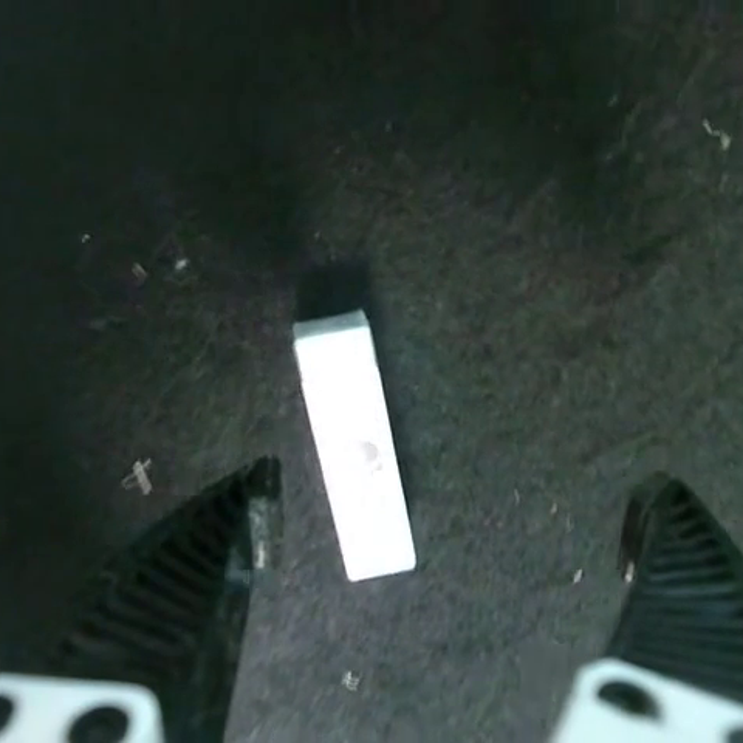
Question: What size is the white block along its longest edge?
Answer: 6.7cm

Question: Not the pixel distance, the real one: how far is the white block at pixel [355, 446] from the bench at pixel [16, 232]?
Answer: 9.1cm

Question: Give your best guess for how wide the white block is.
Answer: 1.8cm

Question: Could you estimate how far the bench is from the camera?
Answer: 15.8cm

